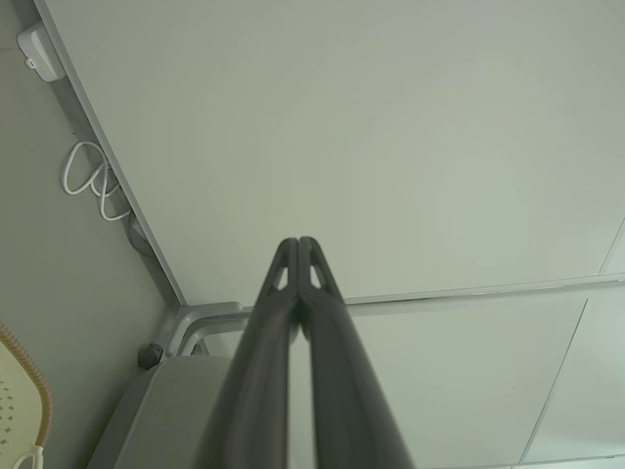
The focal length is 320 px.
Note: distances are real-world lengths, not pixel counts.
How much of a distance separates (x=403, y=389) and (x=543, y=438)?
0.711 m

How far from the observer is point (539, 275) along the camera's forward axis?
2.806 feet

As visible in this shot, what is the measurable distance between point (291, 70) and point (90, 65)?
1.286ft

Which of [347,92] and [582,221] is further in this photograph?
[582,221]

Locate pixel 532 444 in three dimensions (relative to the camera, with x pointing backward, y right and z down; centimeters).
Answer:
(-133.8, 93.8, 89.5)

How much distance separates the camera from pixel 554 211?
74.4 cm

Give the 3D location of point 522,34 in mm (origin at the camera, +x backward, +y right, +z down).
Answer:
(-544, 375, -357)

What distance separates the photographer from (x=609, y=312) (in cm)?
88.2

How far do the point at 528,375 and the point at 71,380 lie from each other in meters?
1.306

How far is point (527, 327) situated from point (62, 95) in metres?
1.347

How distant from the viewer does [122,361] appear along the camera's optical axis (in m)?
0.755

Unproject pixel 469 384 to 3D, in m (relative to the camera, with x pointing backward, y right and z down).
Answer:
(-1.115, 0.547, 0.524)

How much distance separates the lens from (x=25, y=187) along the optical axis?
54.6 cm

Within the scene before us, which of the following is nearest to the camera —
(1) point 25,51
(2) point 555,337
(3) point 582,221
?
(1) point 25,51

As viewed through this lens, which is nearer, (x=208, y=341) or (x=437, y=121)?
(x=437, y=121)

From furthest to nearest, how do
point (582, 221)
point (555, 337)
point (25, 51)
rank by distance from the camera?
1. point (555, 337)
2. point (582, 221)
3. point (25, 51)

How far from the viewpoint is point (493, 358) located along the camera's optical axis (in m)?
1.030

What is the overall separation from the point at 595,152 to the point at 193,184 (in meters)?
0.881

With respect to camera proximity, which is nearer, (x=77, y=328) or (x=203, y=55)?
(x=203, y=55)

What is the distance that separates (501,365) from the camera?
3.444ft

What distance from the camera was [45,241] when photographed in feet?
1.907

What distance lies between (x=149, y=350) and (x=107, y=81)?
0.644 meters

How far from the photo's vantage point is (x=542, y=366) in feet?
3.438
